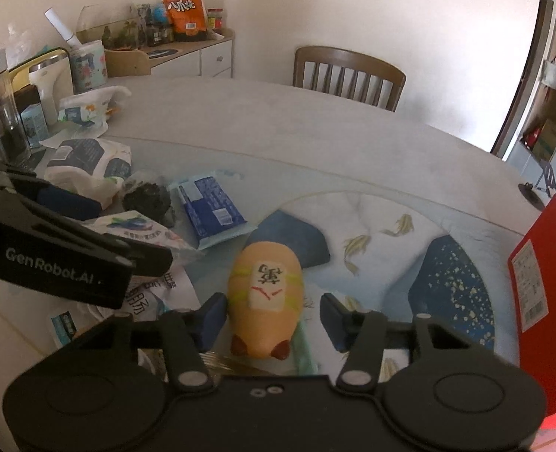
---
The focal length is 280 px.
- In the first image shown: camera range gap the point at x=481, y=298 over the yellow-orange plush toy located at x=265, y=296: 6.5 centimetres.
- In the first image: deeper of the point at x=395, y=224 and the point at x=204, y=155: The point at x=204, y=155.
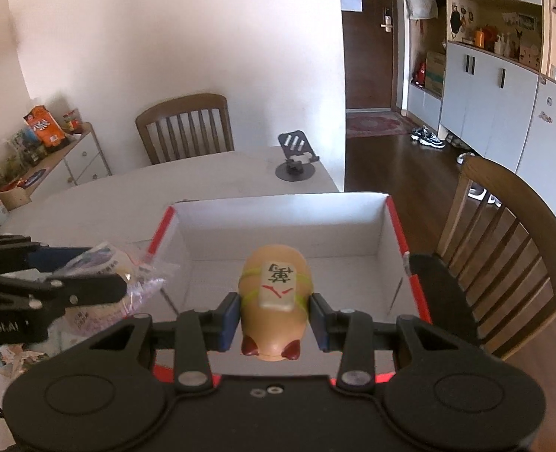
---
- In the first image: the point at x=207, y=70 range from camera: 89.3 centimetres.
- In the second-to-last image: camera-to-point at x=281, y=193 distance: 28.2 centimetres.
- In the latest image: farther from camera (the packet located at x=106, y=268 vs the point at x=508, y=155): The point at x=508, y=155.
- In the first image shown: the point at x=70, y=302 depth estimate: 15.7 centimetres.
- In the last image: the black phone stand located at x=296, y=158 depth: 51.9 centimetres.
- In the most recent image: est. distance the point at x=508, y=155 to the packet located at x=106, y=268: 211.0 centimetres.
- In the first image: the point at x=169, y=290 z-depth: 17.7 centimetres.
